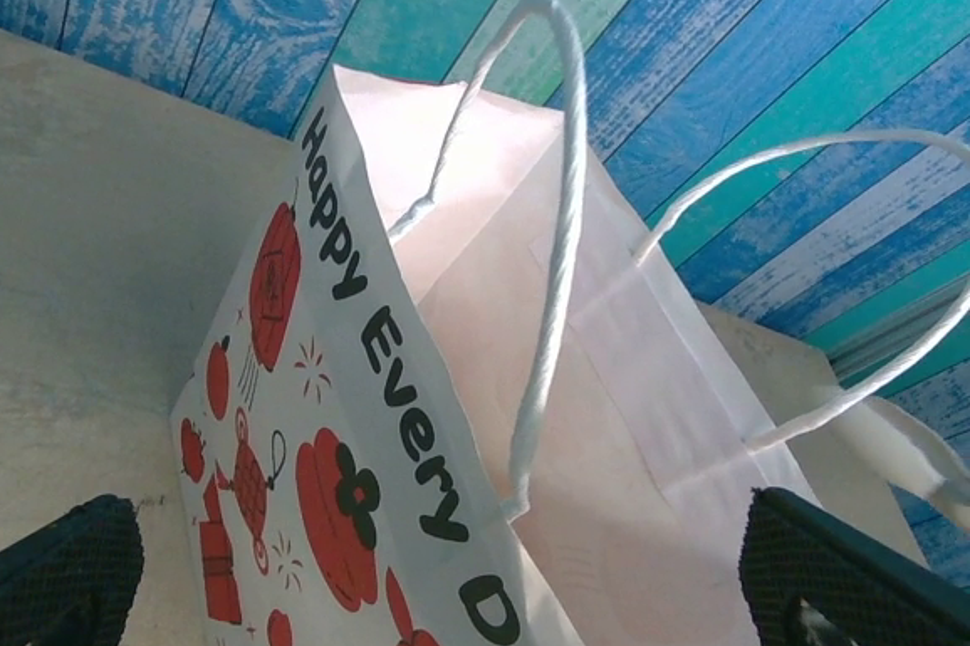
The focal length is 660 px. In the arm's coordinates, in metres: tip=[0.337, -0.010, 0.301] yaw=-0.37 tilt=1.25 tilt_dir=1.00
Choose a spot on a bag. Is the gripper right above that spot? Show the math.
Bag: at (450, 400)
Spot straight below the gripper: below the image
Error right in the image ~ 0.020 m
Error up in the image ~ 0.045 m
Image right, in the arm's axes = (cos(yaw), sin(yaw)) = (cos(-0.37), sin(-0.37)) = (0.932, -0.362)
Image up, in the arm's axes = (-sin(yaw), cos(yaw)) = (0.362, 0.932)
Move = error right * image right + error up * image up = 0.020 * (0.932, -0.362) + 0.045 * (0.362, 0.932) = (0.035, 0.035) m
Goal = tip + move = (0.337, -0.010) + (0.035, 0.035) = (0.372, 0.025) m
Length of the move = sqrt(0.035**2 + 0.035**2) = 0.049 m
Lined up (within 0.02 m)? 0.049 >= 0.02, so no
